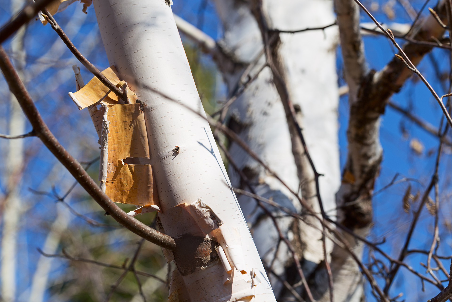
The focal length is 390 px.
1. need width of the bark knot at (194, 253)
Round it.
4 centimeters
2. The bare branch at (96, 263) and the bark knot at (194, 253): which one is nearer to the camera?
the bark knot
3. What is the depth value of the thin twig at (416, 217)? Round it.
54 centimeters
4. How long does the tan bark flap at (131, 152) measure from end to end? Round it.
9 centimeters
